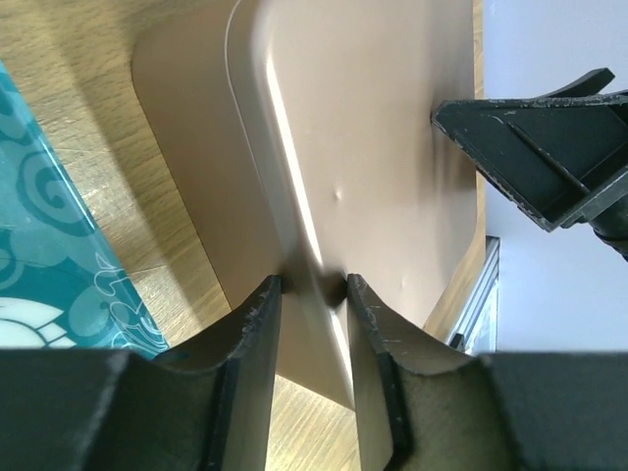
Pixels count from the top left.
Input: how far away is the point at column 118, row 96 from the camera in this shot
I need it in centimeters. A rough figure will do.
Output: Somewhere near 14 cm.
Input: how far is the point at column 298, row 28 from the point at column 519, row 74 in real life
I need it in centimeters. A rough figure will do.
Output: approx 50 cm
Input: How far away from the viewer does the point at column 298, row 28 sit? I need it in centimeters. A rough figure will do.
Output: The camera is 11 cm from the point at column 298, row 28.
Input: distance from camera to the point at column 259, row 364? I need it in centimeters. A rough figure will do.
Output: 9 cm, roughly.
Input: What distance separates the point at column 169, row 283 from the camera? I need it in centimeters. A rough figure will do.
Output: Maybe 16 cm.
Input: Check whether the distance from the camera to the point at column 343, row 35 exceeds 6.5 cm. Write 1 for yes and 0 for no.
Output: 1
